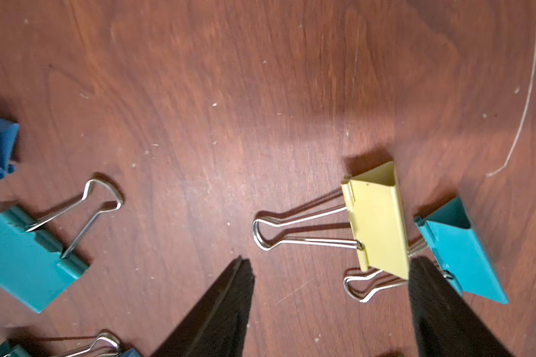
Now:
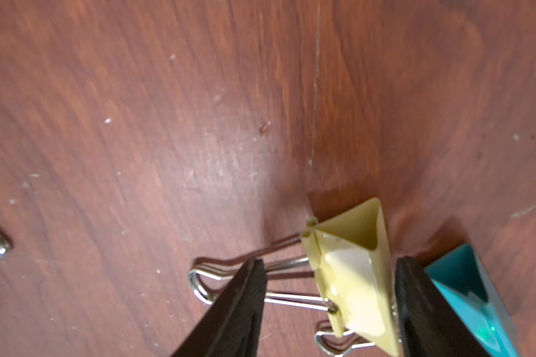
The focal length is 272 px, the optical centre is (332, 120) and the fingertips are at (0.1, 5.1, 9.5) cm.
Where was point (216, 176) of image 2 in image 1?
[282, 145]
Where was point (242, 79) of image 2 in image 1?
[307, 77]
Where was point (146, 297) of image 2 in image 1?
[215, 247]
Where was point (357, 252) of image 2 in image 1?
[381, 190]
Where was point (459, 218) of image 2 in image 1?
[450, 177]
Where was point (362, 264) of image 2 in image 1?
[385, 199]
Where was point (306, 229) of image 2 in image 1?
[343, 182]
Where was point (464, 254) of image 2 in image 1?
[455, 203]
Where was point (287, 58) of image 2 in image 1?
[337, 63]
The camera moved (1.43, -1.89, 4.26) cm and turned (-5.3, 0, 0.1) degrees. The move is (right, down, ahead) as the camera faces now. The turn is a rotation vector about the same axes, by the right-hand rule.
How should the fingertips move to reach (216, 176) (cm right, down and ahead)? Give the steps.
Match in image 1: (282, 145)
Lens distortion: small
With the camera's turn undone = (282, 145) rotated by (5.3, 0, -0.1) degrees = (282, 120)
Parallax in x = 282 − 216 = 66 px
Pixels from centre = 282 − 332 = -50 px
Depth = (focal length × move right − pixels from centre × move ahead) ÷ parallax = (272 × 1.43 − (-50) × 4.26) ÷ 66 = (388.96 − (-213)) ÷ 66 = 601.96 ÷ 66 = 9.1 cm
Right of the camera ≈ -3.9 cm
Down from the camera ≈ 1.7 cm
From the fingertips = (right, down, depth) − fingertips = (-3.9, 1.7, 9.1) − (0.1, 5.1, 9.5) = (-4.0, -3.4, -0.4) cm
If I closed now, would that point be between the fingertips? no
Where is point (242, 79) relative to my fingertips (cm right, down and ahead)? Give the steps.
Match in image 1: (307, 77)
Lens distortion: small
With the camera's turn undone = (307, 77) rotated by (5.3, 0, -0.1) degrees = (306, 51)
Parallax in x = 306 − 242 = 64 px
Pixels from centre = 306 − 332 = -26 px
Depth = (focal length × move right − pixels from centre × move ahead) ÷ parallax = (272 × 1.43 − (-26) × 4.26) ÷ 64 = (388.96 − (-110.76)) ÷ 64 = 499.72 ÷ 64 = 7.8 cm
Right of the camera = (x − centre x) × depth ÷ focal length = (242 − 332) × 7.8 ÷ 272 = -2.6 cm
Down from the camera = (y − centre y) × depth ÷ focal length = (79 − 120) × 7.8 ÷ 272 = -1.2 cm
From the fingertips = (right, down, depth) − fingertips = (-2.6, -1.2, 7.8) − (0.1, 5.1, 9.5) = (-2.7, -6.3, -1.7) cm
If I closed now, would that point be between the fingertips? no
